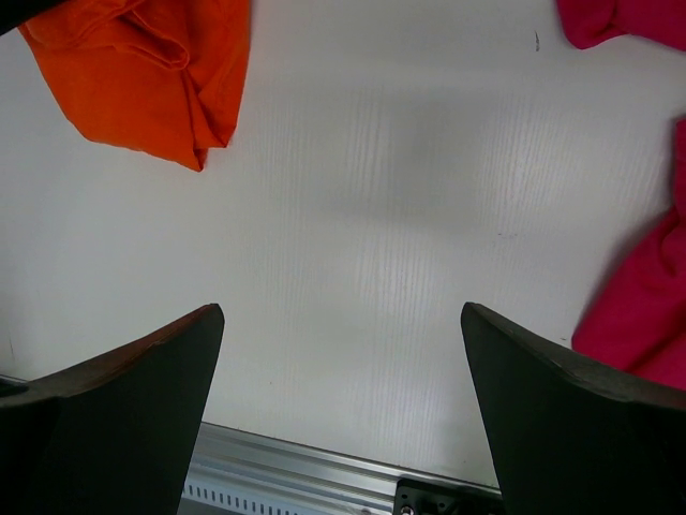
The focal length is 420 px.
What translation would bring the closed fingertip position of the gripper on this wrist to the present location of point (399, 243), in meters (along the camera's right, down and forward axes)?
(0.050, -0.036, 0.221)

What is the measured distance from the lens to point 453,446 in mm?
428

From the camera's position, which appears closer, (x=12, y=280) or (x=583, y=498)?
(x=583, y=498)

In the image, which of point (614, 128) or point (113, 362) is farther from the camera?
point (614, 128)

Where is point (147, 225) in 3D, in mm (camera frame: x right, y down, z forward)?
(-200, -38, 422)

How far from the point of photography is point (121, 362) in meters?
0.091

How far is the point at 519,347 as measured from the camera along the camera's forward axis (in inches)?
4.04

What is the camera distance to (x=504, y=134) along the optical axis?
1.062 ft

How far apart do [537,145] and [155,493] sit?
1.080 feet

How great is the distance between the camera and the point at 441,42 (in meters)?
0.313

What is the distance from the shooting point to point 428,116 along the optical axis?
33.2cm

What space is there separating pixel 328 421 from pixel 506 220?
0.277 meters

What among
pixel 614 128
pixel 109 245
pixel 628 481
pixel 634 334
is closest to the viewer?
pixel 628 481

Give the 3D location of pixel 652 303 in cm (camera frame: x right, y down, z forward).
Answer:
(23.8, 3.1, 32.0)

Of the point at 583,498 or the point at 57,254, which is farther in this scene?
the point at 57,254

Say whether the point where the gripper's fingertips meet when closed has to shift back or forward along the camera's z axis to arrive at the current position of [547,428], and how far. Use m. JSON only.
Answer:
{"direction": "back", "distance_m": 0.061}

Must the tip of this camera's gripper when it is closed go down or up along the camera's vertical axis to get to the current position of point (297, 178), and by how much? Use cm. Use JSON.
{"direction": "up", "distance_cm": 9.3}

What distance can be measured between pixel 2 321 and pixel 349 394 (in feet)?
1.457

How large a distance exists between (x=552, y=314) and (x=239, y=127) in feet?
1.046

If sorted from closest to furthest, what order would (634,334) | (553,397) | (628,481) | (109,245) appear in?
(628,481)
(553,397)
(634,334)
(109,245)

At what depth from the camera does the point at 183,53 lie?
1.042ft

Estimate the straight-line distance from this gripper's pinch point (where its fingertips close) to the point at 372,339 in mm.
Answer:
266

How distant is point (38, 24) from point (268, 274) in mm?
253

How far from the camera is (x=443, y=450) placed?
43.2 cm

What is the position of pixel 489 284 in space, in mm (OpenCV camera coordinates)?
(127, 19, 365)

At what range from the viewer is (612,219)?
0.326 meters

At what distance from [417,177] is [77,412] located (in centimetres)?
31.3
